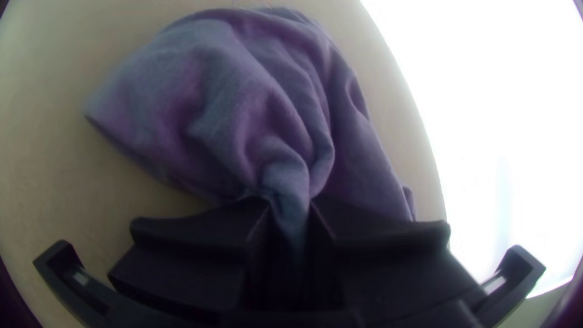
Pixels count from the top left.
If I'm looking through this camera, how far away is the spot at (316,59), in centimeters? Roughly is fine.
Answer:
11 centimeters.
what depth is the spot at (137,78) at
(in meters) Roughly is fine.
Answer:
0.06 meters.
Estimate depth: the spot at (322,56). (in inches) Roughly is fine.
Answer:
4 inches.
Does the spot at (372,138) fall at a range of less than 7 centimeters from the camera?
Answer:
No.
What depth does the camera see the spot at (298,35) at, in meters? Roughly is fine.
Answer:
0.11 meters.
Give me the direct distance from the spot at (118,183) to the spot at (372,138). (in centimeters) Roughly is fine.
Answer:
12 centimeters.
